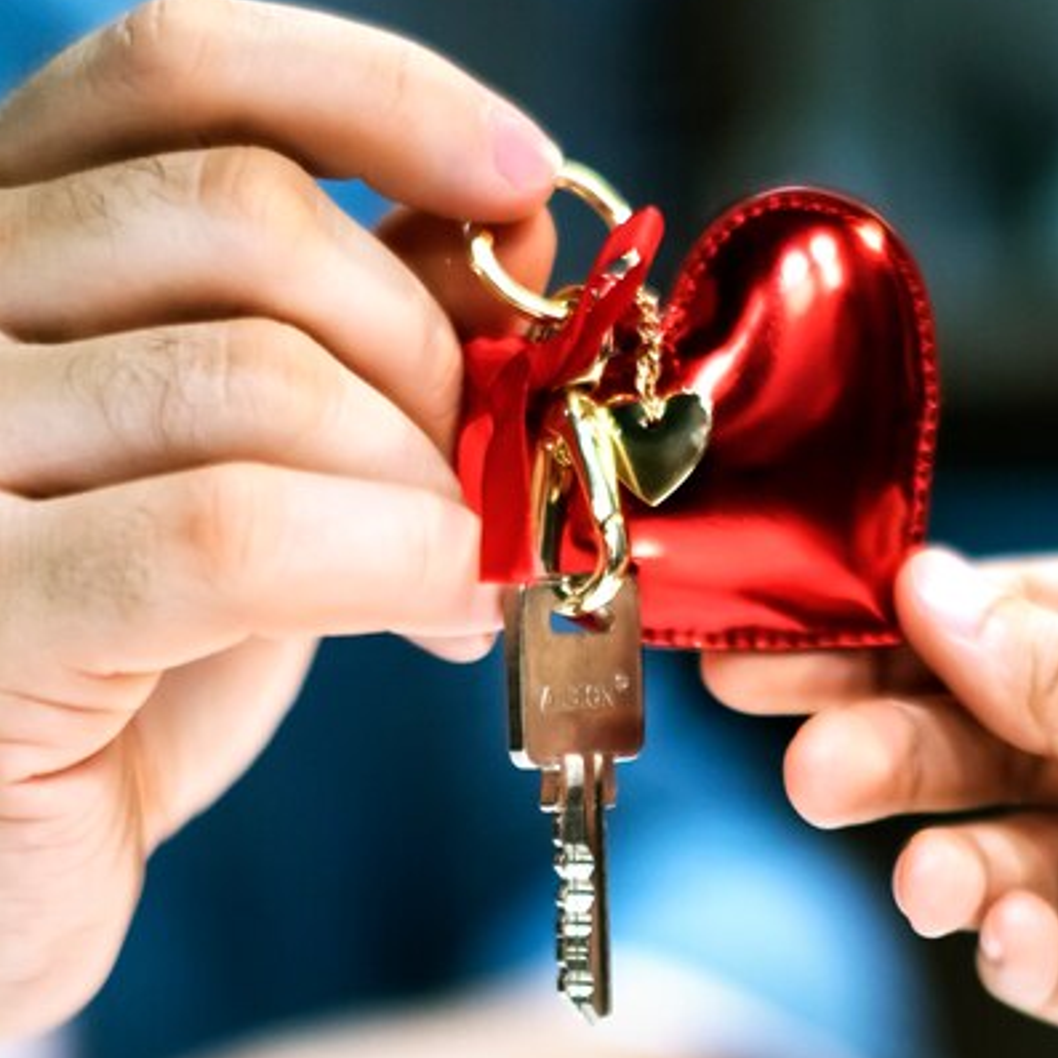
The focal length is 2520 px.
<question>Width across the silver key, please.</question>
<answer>1.6 cm</answer>
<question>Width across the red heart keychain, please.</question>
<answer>6.3 cm</answer>
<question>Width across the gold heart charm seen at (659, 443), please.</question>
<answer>1.4 cm</answer>
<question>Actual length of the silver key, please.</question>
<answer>5.6 cm</answer>
